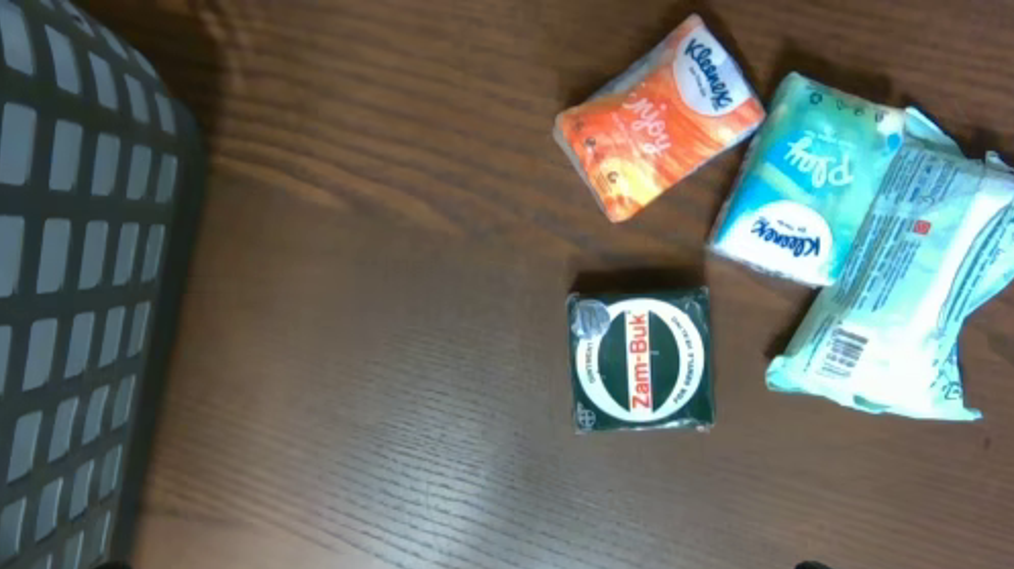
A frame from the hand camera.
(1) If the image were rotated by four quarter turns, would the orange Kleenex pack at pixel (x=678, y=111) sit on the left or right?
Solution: right
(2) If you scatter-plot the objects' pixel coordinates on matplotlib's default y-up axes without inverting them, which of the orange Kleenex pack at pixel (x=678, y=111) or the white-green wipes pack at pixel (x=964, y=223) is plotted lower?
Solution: the orange Kleenex pack
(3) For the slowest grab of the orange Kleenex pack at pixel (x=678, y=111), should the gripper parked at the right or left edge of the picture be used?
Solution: left
